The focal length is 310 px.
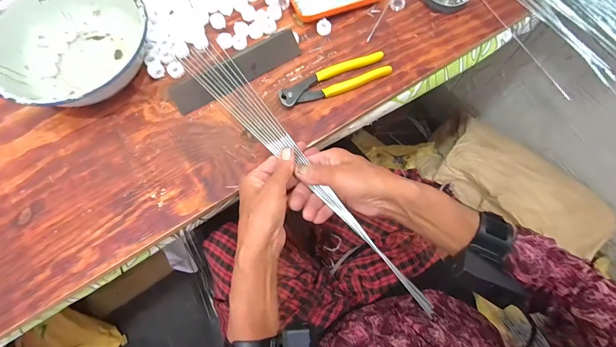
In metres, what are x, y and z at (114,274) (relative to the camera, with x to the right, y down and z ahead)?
(-0.249, 0.131, 0.404)

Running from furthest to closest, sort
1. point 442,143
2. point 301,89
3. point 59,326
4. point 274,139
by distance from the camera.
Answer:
point 442,143 > point 59,326 > point 301,89 > point 274,139

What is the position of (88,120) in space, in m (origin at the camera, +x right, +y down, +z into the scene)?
(-0.305, -0.074, 0.434)

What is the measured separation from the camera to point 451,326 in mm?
410

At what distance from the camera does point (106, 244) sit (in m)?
0.384

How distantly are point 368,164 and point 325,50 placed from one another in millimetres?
221

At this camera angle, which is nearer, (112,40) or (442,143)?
(112,40)

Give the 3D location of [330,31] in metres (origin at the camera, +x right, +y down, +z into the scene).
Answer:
(0.036, -0.220, 0.485)

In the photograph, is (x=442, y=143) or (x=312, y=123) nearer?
(x=312, y=123)

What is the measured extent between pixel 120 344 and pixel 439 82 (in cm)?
115.3

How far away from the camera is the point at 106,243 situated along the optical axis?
38.4 cm

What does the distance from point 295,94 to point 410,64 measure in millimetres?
181

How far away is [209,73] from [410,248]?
402 mm

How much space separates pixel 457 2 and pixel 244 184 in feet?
1.439

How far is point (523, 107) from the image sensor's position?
0.885 m

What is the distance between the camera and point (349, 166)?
1.154ft

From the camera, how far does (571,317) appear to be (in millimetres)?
295

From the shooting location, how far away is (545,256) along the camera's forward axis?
31.5 centimetres

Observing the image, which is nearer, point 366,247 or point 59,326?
point 366,247

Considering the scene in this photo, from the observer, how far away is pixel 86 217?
397 millimetres

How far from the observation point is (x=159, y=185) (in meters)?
0.410

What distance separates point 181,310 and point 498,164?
1063 mm

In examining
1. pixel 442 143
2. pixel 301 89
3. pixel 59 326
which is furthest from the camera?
pixel 442 143
